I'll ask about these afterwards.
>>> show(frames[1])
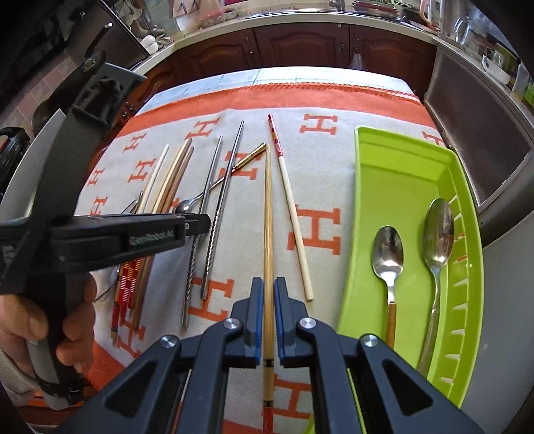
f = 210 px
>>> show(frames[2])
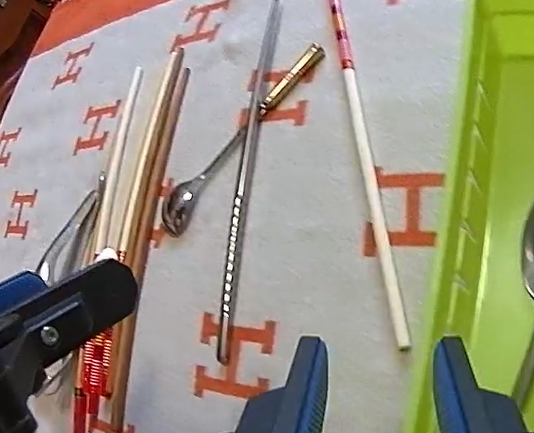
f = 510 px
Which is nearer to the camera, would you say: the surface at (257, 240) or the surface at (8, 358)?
surface at (8, 358)
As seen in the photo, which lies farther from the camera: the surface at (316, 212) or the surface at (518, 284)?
surface at (316, 212)
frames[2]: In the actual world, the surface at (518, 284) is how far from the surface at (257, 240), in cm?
13.2
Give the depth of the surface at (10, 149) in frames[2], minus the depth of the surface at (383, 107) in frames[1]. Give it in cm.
23.8
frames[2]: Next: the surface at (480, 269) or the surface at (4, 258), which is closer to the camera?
surface at (480, 269)
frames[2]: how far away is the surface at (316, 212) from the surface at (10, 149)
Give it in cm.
37.7
